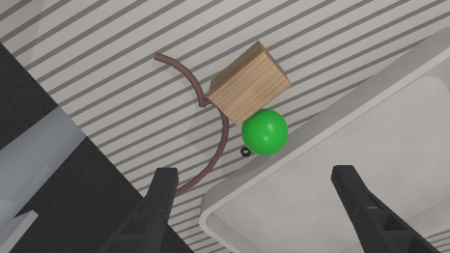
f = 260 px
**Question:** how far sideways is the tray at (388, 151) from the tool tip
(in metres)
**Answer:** Right: 0.152 metres.

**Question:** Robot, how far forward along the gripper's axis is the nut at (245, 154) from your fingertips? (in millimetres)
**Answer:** 121 millimetres.

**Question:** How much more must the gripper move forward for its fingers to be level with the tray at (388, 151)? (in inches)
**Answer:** 4.7 inches.

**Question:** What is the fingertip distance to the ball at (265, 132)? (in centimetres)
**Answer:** 8.9 centimetres.

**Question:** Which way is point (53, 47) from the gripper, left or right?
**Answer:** Left.

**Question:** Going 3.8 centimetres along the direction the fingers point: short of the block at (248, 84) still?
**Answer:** Yes.

